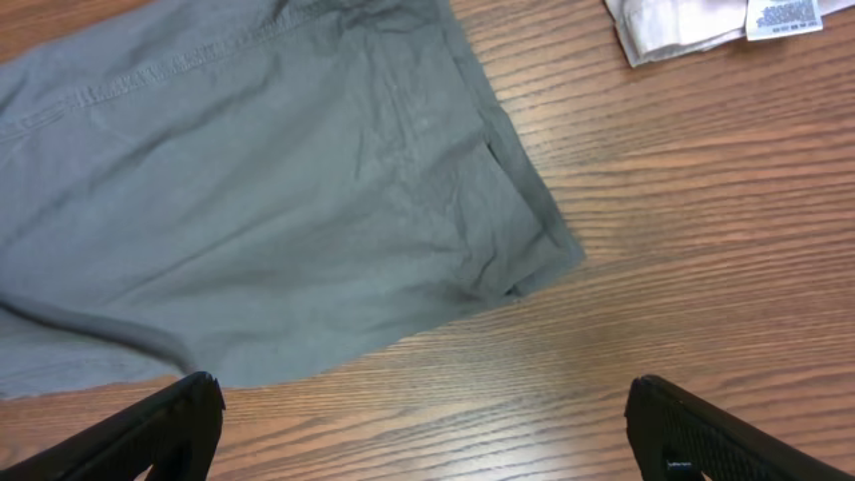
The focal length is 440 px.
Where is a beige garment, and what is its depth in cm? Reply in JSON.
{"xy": [669, 28], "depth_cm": 26.3}
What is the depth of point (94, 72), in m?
0.359
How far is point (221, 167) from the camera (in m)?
0.346
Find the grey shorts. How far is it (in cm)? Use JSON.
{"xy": [277, 205], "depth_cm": 34.0}
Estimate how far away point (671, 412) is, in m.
0.078
